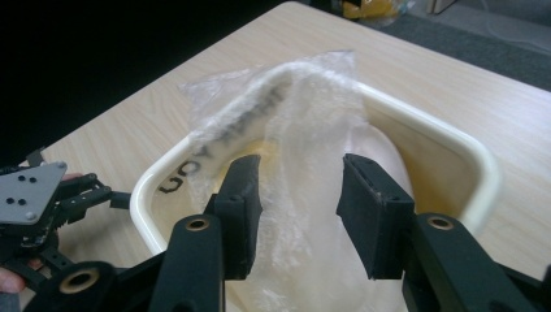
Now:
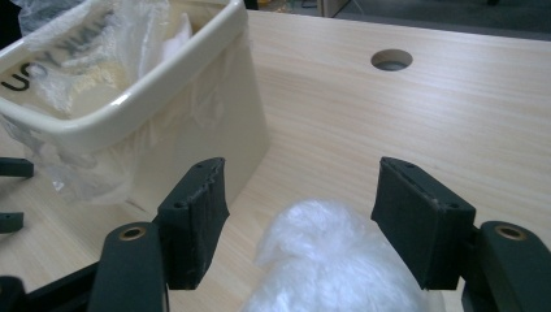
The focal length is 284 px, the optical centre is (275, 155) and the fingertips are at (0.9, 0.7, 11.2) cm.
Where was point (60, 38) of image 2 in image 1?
[220, 129]
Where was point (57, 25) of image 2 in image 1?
[221, 117]
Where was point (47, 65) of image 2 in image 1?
[201, 160]
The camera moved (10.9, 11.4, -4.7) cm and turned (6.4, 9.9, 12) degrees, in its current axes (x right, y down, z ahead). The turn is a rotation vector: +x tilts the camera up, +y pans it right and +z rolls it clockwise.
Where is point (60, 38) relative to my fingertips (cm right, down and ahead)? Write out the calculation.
Same point in image 1: (220, 129)
Lens distortion: small
Corrected for the turn = (220, 129) rotated by (-6.4, -9.9, -12) degrees = (166, 178)
Parallax in y = 178 - 38 = 140 px
Pixels from centre = 178 - 155 = 23 px
Depth = (focal length × move down - pixels from centre × move ahead) / parallax = (284 × 11.4 - 23 × (-4.7)) / 140 = (3237.6 - (-108.1)) / 140 = 3345.7 / 140 = 23.9 cm
Right of the camera ≈ -18.3 cm
Down from the camera ≈ -10.0 cm
Offset = (right, down, depth) - fingertips = (-18.3, -10.0, 23.9) - (0.9, 0.7, 11.2) = (-19.2, -10.7, 12.7) cm
Would the fingertips close on that exact spot? no
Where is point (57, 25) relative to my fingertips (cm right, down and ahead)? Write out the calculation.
Same point in image 1: (221, 117)
Lens distortion: small
Corrected for the turn = (221, 117) rotated by (-6.4, -9.9, -12) degrees = (165, 166)
Parallax in y = 166 - 25 = 141 px
Pixels from centre = 166 - 155 = 11 px
Depth = (focal length × move down - pixels from centre × move ahead) / parallax = (284 × 11.4 - 11 × (-4.7)) / 141 = (3237.6 - (-51.7)) / 141 = 3289.3 / 141 = 23.3 cm
Right of the camera ≈ -18.0 cm
Down from the camera ≈ -10.9 cm
Offset = (right, down, depth) - fingertips = (-18.0, -10.9, 23.3) - (0.9, 0.7, 11.2) = (-18.9, -11.6, 12.1) cm
Would the fingertips close on that exact spot? no
